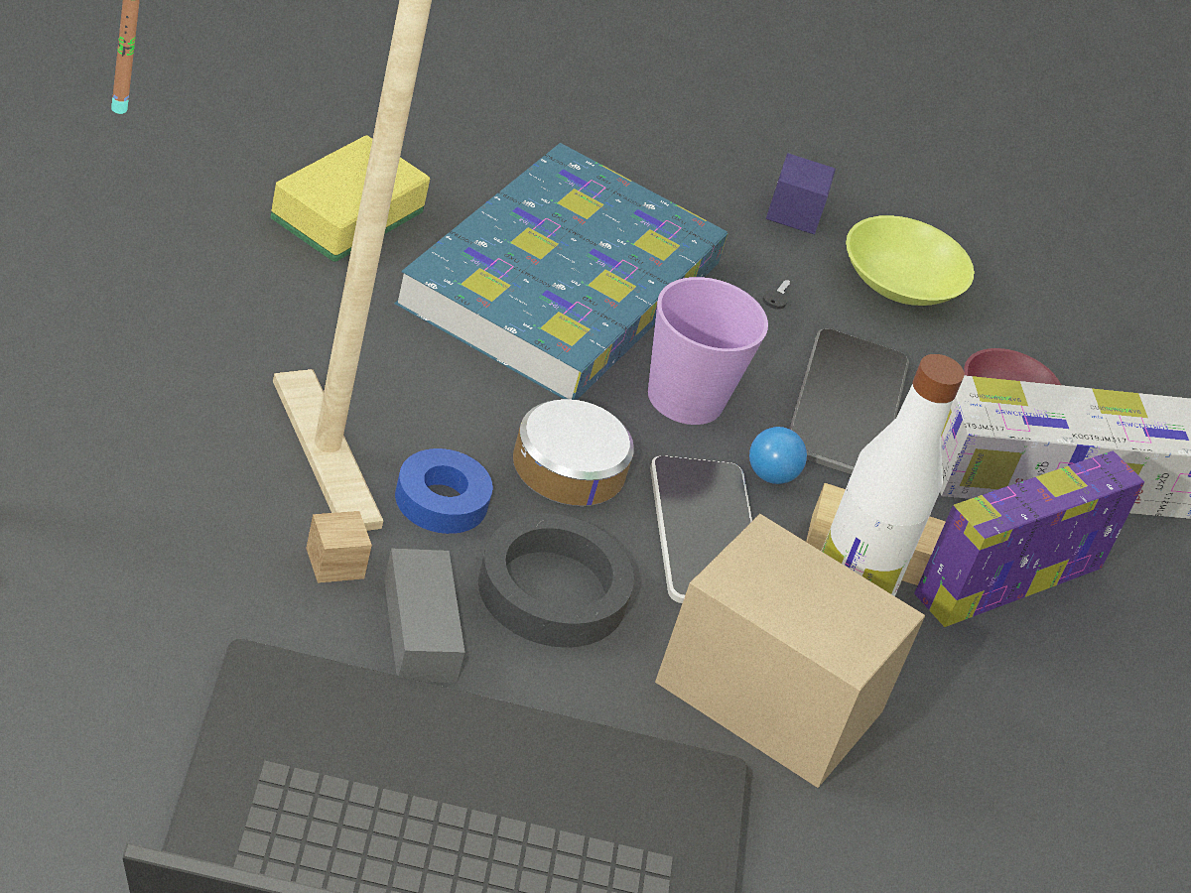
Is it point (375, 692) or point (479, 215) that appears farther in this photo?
point (479, 215)

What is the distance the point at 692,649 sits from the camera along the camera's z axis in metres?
1.643

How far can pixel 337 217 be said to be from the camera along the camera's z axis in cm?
192.0

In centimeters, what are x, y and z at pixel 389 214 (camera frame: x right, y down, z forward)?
(-16.4, -18.4, 196.4)

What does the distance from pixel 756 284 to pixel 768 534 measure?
41.9 cm

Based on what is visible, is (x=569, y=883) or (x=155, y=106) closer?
(x=569, y=883)

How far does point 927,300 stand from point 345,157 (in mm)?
488

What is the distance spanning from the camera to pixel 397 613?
5.386 ft

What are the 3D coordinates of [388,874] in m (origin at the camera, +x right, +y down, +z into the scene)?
(-0.125, 0.260, 1.496)

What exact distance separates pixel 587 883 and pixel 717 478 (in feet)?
1.335

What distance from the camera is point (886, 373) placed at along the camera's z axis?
197.3cm

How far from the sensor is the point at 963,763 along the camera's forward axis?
1.687 metres

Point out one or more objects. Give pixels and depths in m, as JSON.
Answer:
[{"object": "can", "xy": [573, 452], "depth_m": 1.781}, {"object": "phone", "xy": [847, 397], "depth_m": 1.939}]

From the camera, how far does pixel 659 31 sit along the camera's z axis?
7.515 ft

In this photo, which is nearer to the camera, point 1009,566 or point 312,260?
point 1009,566

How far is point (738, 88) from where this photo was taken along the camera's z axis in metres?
2.248

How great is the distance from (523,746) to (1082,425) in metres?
0.549

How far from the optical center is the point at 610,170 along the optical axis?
80.81 inches
